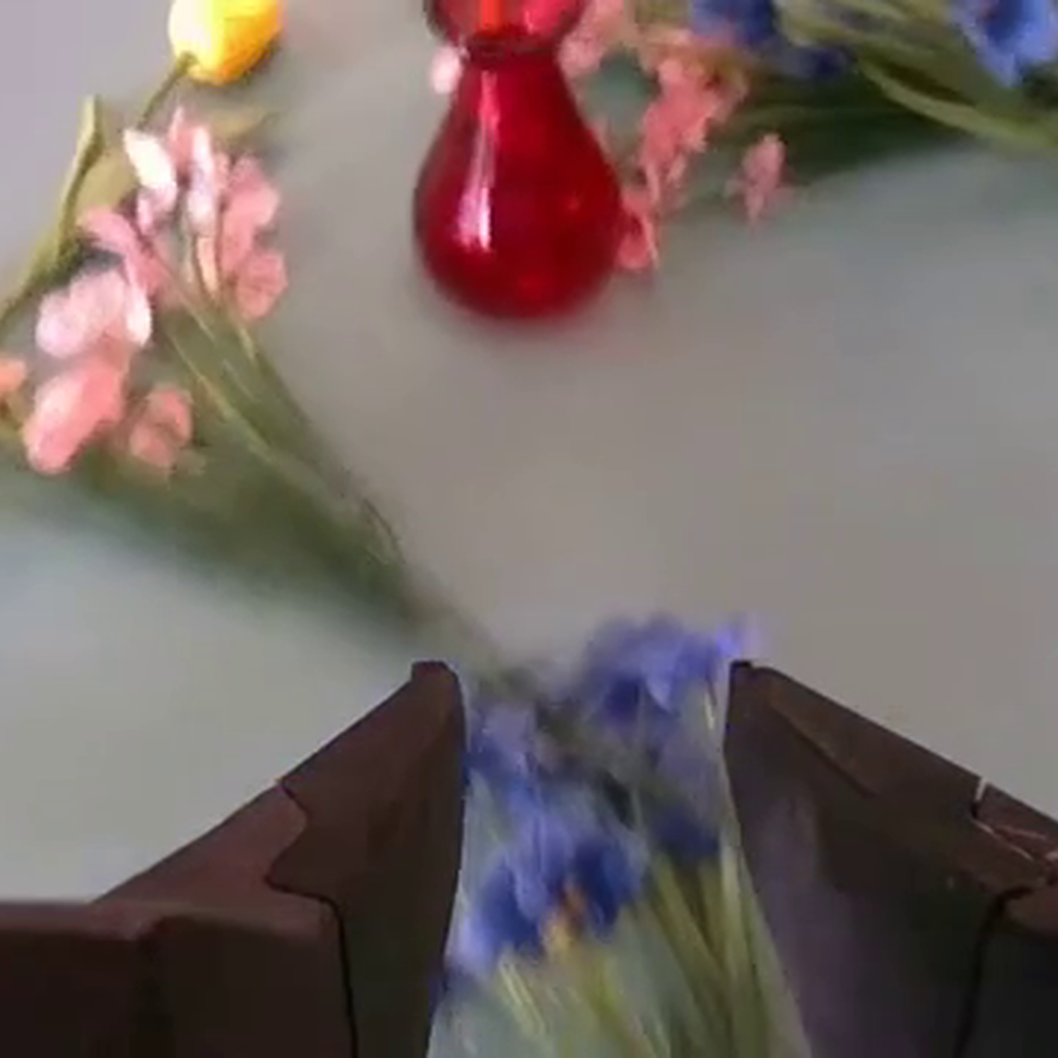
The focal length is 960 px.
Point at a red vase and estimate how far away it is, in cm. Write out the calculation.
Pixel: (518, 177)
Endpoints: (427, 160), (609, 160)
Size in pixels = 609 - 427 = 182 px
True size: about 5.5 cm
Distance from the camera = focal length * true size / size in pixels = 960 * 5.5 / 182 = 29.0 cm
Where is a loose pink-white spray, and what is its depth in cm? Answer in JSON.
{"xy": [124, 324], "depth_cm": 30.8}
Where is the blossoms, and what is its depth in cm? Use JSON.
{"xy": [592, 747], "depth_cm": 23.7}
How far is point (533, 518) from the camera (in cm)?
28.7
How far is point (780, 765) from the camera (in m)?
0.088
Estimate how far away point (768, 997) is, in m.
0.227
